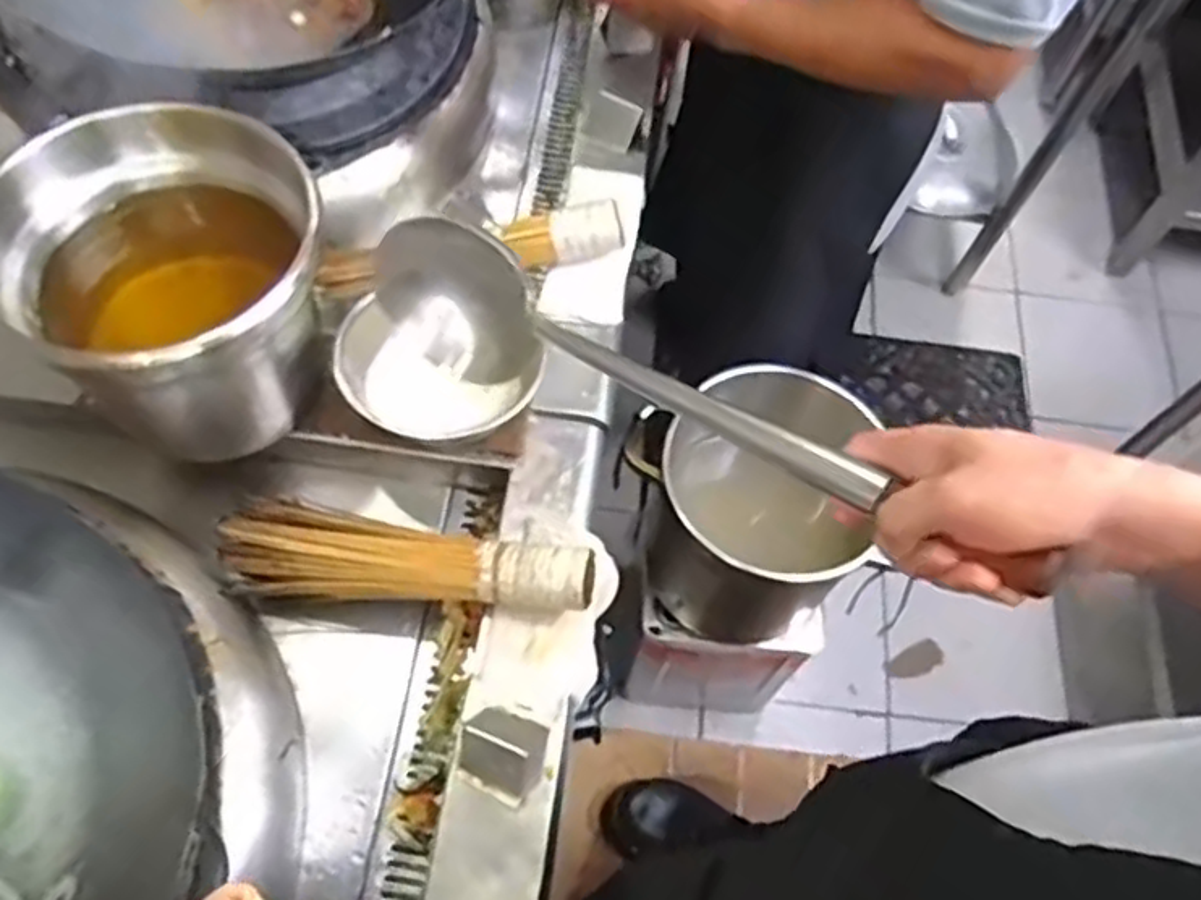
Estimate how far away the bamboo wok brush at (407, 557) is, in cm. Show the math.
Edges: (218, 547), (596, 571)
Physical size parallel to the image plane: about 29.6 cm
Size in pixels = sqrt((596 - 218)^2 + (571 - 547)^2) = 379 px
Focal length: about 930 px
Distance = focal length * physical size / size in pixels = 930 * 29.6 / 379 = 72.6 cm
